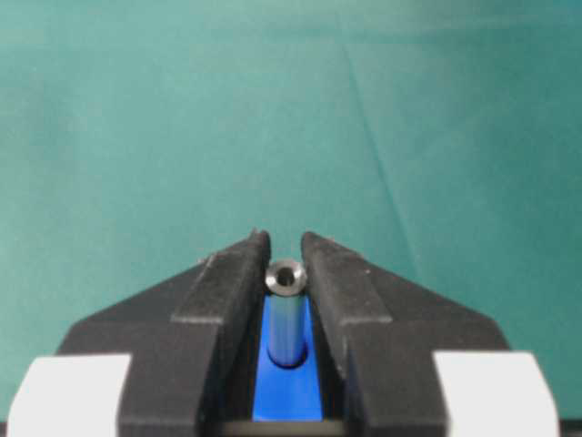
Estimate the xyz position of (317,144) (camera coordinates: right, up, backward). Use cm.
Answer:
(1.6, 4.3, -30.8)

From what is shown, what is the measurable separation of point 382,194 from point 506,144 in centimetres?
8.2

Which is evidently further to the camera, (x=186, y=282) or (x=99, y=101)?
(x=99, y=101)

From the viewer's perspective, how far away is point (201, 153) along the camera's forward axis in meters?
0.30

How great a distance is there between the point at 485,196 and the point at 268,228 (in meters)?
0.11

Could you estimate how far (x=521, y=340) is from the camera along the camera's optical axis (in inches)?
10.24

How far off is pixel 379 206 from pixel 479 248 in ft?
0.17

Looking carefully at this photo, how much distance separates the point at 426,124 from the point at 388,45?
63 millimetres

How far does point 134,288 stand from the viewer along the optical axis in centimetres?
25.4

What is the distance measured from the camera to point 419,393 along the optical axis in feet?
0.23

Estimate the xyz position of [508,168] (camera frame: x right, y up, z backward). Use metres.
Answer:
(0.117, 0.031, -0.313)

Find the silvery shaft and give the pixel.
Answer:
[286,314]

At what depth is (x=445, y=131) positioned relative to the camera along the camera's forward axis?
12.69 inches

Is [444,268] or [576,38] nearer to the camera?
[444,268]

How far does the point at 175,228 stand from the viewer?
27.2 centimetres

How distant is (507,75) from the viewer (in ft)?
1.16

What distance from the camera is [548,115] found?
338 millimetres

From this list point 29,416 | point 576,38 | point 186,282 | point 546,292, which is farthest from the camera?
point 576,38
